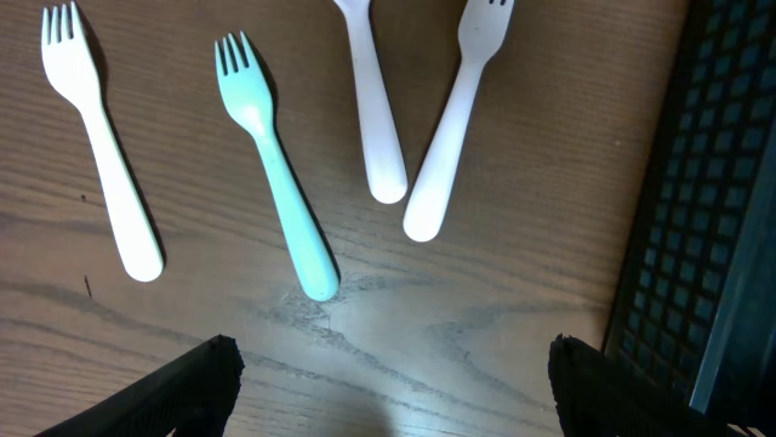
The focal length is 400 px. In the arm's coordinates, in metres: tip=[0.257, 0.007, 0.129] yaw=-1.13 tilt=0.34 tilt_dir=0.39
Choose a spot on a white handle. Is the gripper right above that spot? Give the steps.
White handle: pixel (424, 216)
Going straight down, the gripper lands at: (385, 248)
Gap right in the image ≈ 0.022 m
Gap up in the image ≈ 0.019 m
Image right, in the arm's axes = (cos(yaw), sin(yaw)) = (cos(-1.13), sin(-1.13)) = (0.427, -0.904)
Image up, in the arm's axes = (-sin(yaw), cos(yaw)) = (0.904, 0.427)
Move = gap right · image right + gap up · image up = 0.022 · (0.427, -0.904) + 0.019 · (0.904, 0.427) = (0.027, -0.012) m
Goal = tip + move = (0.257, 0.007) + (0.027, -0.012) = (0.284, -0.005) m
Distance to move = √(0.027² + (-0.012)²) = 0.030 m
Lined up (within 0.02 m)? 0.030 ≥ 0.02, so no
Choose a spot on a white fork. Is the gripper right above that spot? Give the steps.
White fork: pixel (68, 64)
Going straight down, the gripper lands at: (385, 248)
Gap right in the image ≈ -0.173 m
Gap up in the image ≈ 0.102 m
Image right, in the arm's axes = (cos(yaw), sin(yaw)) = (cos(-1.13), sin(-1.13)) = (0.427, -0.904)
Image up, in the arm's axes = (-sin(yaw), cos(yaw)) = (0.904, 0.427)
Move = gap right · image right + gap up · image up = -0.173 · (0.427, -0.904) + 0.102 · (0.904, 0.427) = (0.018, 0.200) m
Goal = tip + move = (0.257, 0.007) + (0.018, 0.200) = (0.275, 0.207) m
Distance to move = √(0.018² + 0.200²) = 0.201 m
Lined up (within 0.02 m)? 0.201 ≥ 0.02, so no
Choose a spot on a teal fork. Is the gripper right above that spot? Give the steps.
Teal fork: pixel (246, 95)
Going straight down, the gripper lands at: (385, 248)
Gap right in the image ≈ -0.077 m
Gap up in the image ≈ 0.086 m
Image right, in the arm's axes = (cos(yaw), sin(yaw)) = (cos(-1.13), sin(-1.13)) = (0.427, -0.904)
Image up, in the arm's axes = (-sin(yaw), cos(yaw)) = (0.904, 0.427)
Move = gap right · image right + gap up · image up = -0.077 · (0.427, -0.904) + 0.086 · (0.904, 0.427) = (0.045, 0.106) m
Goal = tip + move = (0.257, 0.007) + (0.045, 0.106) = (0.302, 0.113) m
Distance to move = √(0.045² + 0.106²) = 0.115 m
Lined up (within 0.02 m)? 0.115 ≥ 0.02, so no
